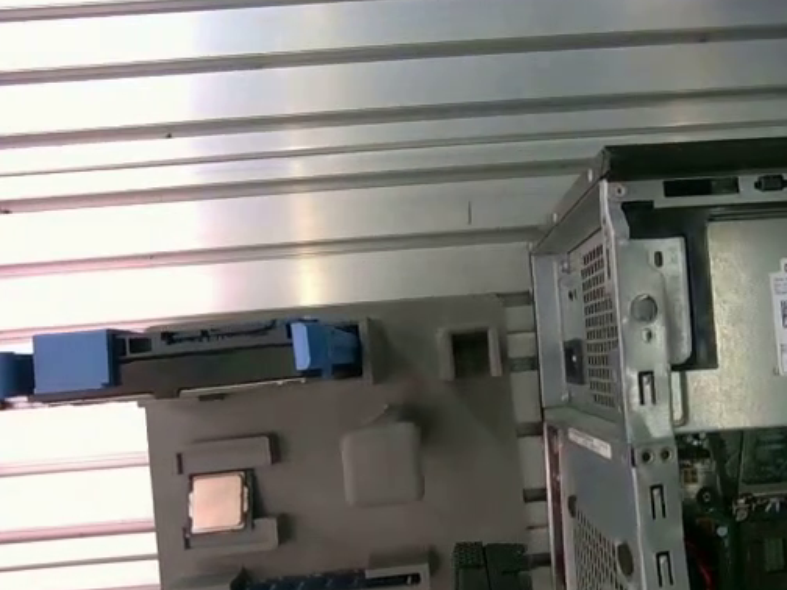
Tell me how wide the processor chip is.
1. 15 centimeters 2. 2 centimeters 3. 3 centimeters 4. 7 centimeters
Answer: 3
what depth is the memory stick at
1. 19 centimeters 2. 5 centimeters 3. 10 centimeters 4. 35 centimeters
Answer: 4
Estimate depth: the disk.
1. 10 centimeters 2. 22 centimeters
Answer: 2
